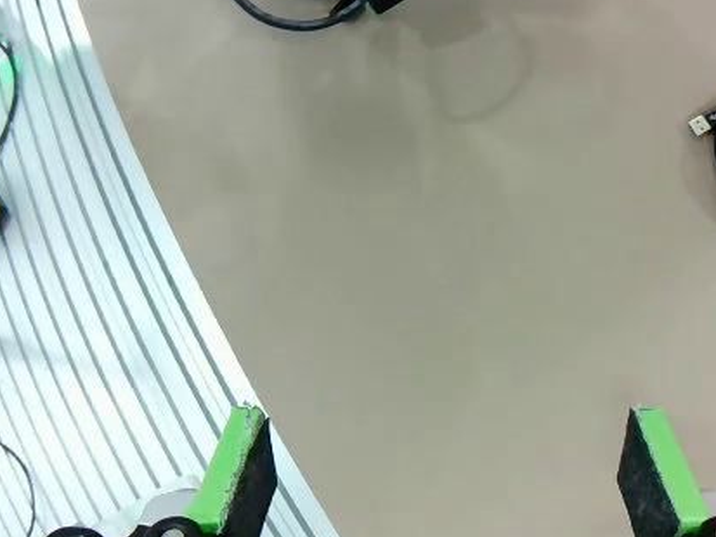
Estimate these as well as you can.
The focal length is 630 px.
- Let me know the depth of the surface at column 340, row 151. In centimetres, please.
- 44.4 cm.
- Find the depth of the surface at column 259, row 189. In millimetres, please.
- 453 mm.
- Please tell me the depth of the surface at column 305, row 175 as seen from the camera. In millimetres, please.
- 447 mm.
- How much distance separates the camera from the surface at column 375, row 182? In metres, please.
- 0.437 m.
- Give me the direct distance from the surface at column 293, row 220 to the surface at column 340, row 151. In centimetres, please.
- 5.9 cm.
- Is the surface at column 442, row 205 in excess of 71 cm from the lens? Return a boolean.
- False
